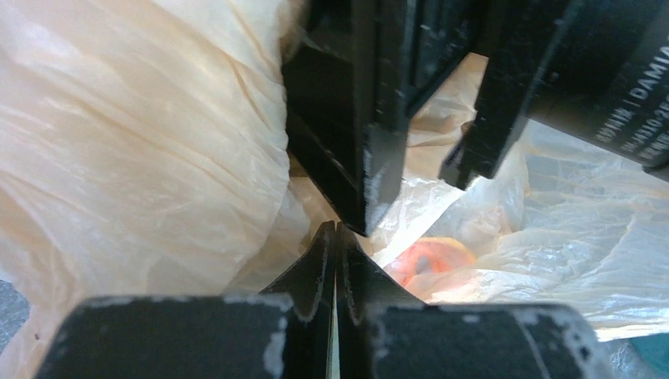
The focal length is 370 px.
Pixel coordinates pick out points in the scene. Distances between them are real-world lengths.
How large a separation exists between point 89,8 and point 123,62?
0.017 metres

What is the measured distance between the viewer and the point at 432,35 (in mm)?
71

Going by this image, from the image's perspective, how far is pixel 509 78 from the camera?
8.1 cm

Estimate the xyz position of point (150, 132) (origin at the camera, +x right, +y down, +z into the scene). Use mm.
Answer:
(-55, -17, 111)

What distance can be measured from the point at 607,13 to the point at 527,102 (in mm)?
22

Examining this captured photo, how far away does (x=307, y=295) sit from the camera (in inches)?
3.16

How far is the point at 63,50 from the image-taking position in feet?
0.346

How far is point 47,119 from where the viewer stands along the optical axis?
107mm

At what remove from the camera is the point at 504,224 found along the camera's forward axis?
0.553ft

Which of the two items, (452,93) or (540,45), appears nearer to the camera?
(540,45)

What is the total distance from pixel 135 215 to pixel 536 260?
165 mm

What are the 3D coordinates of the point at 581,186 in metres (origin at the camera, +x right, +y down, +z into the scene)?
(0.124, -0.002, 0.181)

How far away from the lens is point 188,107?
111mm

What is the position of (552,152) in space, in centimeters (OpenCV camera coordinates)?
(10.8, -1.8, 18.0)

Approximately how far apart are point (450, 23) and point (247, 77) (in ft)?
0.208

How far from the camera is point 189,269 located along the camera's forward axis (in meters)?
0.118

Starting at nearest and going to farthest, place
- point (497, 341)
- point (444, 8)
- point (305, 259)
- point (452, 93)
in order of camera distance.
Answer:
point (497, 341), point (444, 8), point (305, 259), point (452, 93)

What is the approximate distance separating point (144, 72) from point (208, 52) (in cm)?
1.9

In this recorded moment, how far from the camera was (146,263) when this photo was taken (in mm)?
115

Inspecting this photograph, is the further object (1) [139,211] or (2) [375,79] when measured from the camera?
(1) [139,211]

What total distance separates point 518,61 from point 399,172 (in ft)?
0.159

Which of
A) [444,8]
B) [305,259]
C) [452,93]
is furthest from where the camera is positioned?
[452,93]

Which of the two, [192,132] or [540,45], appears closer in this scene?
[540,45]
